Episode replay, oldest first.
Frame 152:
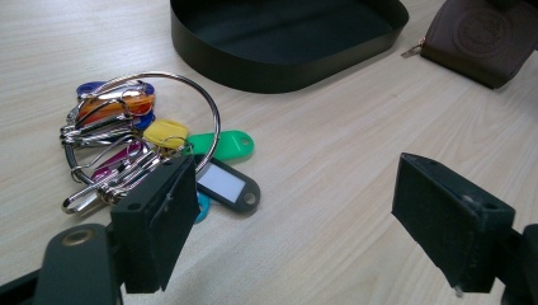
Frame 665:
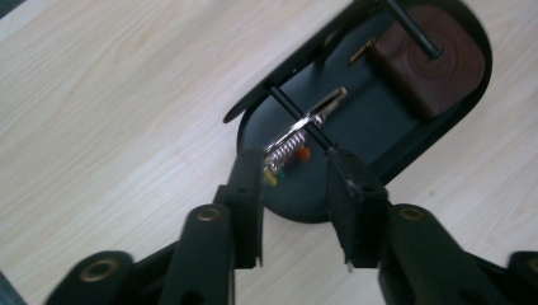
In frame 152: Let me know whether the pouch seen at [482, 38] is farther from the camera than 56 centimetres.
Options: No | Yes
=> No
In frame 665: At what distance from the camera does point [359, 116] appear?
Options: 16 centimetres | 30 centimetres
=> 30 centimetres
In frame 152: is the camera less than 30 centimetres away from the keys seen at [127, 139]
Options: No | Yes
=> Yes
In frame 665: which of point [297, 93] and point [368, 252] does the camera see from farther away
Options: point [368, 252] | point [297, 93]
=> point [297, 93]
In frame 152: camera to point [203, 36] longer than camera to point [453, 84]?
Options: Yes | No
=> No
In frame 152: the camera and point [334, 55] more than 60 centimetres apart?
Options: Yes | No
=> No
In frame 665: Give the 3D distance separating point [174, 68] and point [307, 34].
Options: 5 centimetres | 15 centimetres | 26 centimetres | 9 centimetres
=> 15 centimetres
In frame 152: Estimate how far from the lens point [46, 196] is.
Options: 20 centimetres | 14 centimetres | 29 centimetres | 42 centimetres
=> 14 centimetres
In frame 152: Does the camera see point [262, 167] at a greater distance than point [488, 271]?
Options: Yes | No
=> Yes
